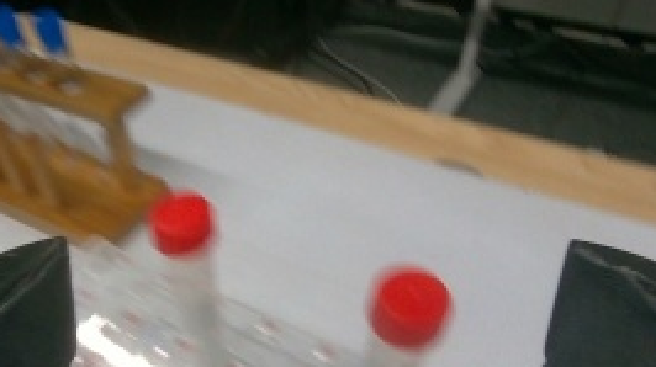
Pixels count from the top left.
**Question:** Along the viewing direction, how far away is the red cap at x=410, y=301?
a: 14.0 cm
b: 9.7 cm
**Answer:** a

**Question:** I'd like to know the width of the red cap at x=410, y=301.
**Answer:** 1.7 cm

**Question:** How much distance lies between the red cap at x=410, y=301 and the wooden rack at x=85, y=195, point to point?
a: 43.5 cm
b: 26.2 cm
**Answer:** b

